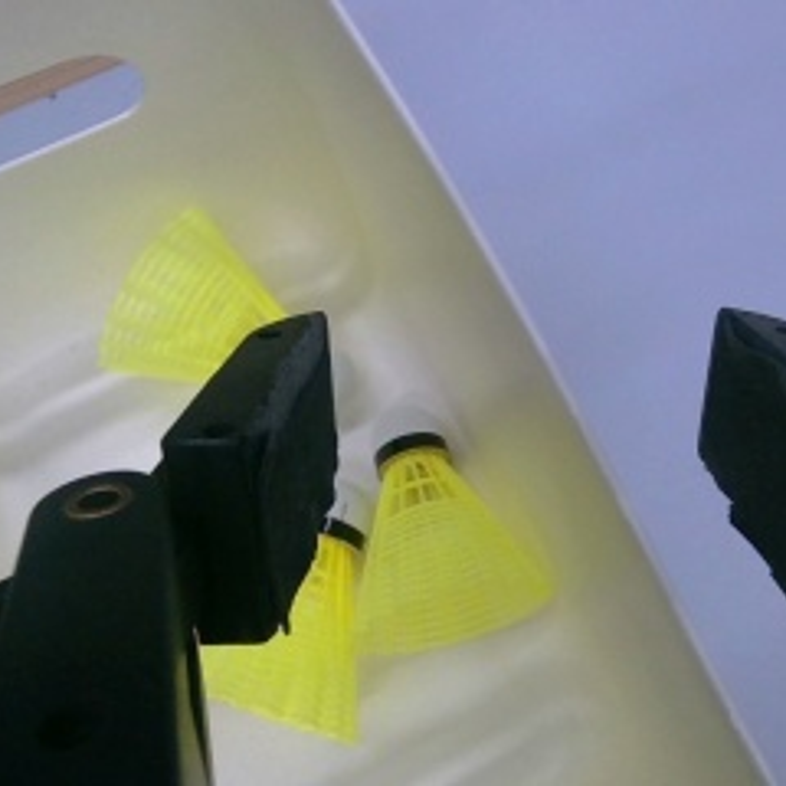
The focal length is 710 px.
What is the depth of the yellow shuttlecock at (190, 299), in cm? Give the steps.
Actual span ≈ 6.5 cm
Endpoints: (109, 367), (240, 258)
Apparent span = √((240 − 109)² + (367 − 258)²) = 170 px
Distance from the camera = focal length × actual span / apparent span = 710 × 6.5 / 170 = 27.1 cm
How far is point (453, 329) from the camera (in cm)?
28.5
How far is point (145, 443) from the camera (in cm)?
26.6
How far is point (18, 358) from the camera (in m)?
0.27
